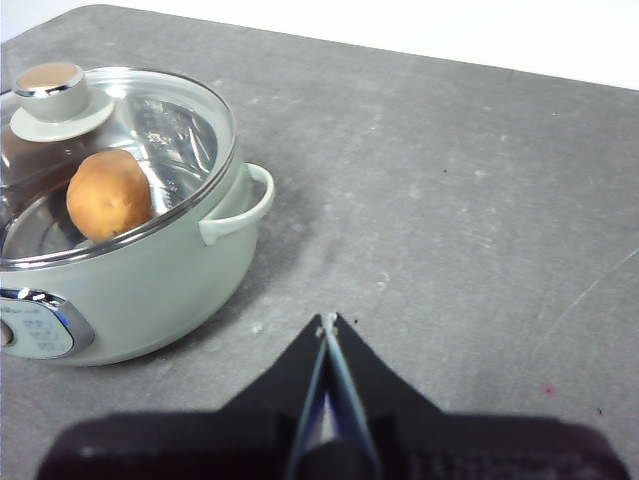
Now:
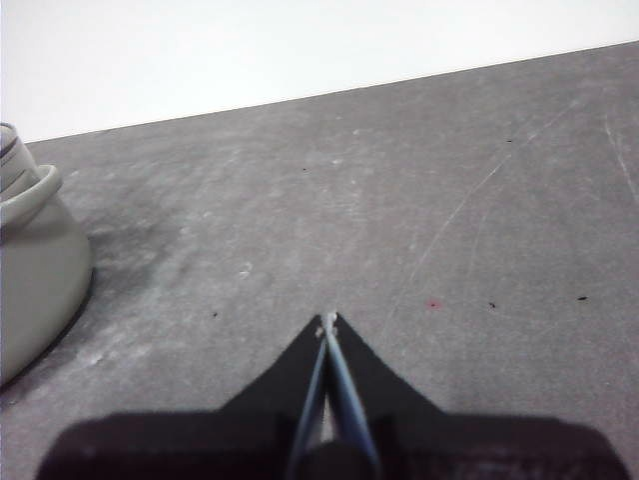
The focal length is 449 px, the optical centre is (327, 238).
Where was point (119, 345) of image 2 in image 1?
[276, 321]
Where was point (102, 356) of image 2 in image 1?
[262, 327]
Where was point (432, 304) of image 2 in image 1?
[548, 390]
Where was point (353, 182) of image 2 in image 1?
[493, 210]
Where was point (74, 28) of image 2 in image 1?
out of view
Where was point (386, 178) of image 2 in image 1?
[527, 218]
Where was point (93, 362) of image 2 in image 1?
[255, 330]
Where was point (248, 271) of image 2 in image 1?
[385, 283]
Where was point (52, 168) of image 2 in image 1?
[270, 180]
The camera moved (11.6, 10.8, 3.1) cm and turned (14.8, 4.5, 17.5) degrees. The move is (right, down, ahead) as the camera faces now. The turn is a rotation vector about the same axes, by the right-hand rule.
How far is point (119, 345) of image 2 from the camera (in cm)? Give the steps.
Match in image 1: (276, 321)
Lens distortion: small
Without the rotation = (276, 321) rotated by (-14.8, -4.5, -17.5) degrees = (283, 469)
Parallax in x = 283 − 119 = 164 px
Pixels from centre = 283 − 327 = -44 px
Depth = (focal length × move right − pixels from centre × move ahead) ÷ parallax = (449 × 11.6 − (-44) × 3.1) ÷ 164 = (5208.4 − (-136.4)) ÷ 164 = 5344.8 ÷ 164 = 32.6 cm
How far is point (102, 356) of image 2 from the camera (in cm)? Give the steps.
Match in image 1: (262, 327)
Lens distortion: small
Without the rotation = (262, 327) rotated by (-14.8, -4.5, -17.5) degrees = (270, 481)
Parallax in x = 270 − 102 = 168 px
Pixels from centre = 270 − 327 = -57 px
Depth = (focal length × move right − pixels from centre × move ahead) ÷ parallax = (449 × 11.6 − (-57) × 3.1) ÷ 168 = (5208.4 − (-176.7)) ÷ 168 = 5385.1 ÷ 168 = 32.1 cm
